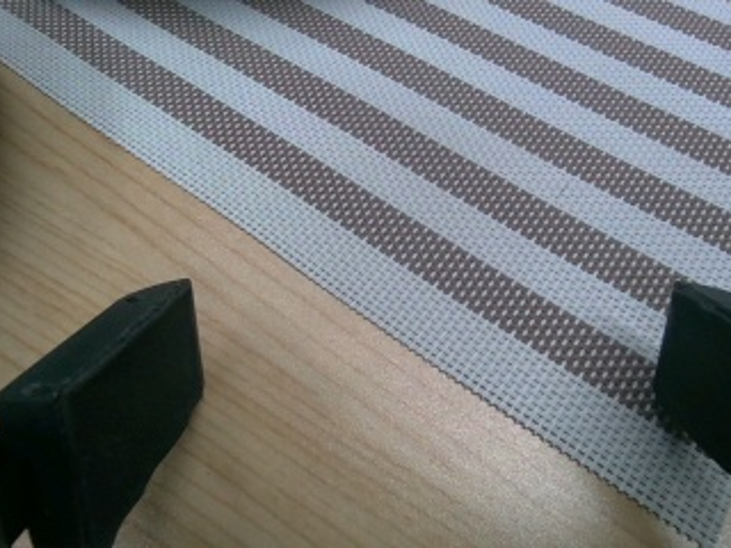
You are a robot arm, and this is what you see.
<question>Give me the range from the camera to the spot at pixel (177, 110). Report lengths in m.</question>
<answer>approx. 0.133 m</answer>
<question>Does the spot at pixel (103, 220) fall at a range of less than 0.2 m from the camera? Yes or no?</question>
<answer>yes</answer>
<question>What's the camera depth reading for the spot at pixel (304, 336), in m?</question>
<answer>approx. 0.103 m</answer>
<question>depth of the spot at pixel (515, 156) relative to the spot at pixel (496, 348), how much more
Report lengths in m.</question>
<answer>approx. 0.022 m</answer>
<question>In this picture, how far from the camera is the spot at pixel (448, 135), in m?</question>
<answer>approx. 0.127 m</answer>
